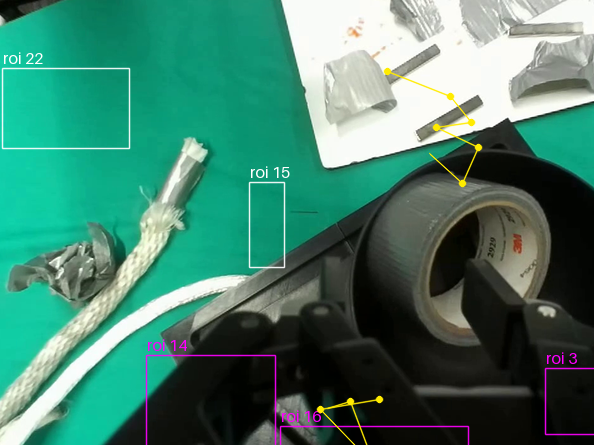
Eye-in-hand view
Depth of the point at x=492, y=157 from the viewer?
The camera is 11.1 inches from the point at x=492, y=157.
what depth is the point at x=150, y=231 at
Looks like 15.3 inches.
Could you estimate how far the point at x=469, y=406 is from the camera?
Close to 3.5 inches.
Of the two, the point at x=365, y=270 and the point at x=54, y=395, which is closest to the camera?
That's the point at x=365, y=270.
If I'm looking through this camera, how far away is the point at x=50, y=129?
Depth: 16.7 inches.
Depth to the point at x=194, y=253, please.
It's about 15.4 inches away.
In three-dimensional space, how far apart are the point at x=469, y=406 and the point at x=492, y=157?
My estimate is 8.8 inches.
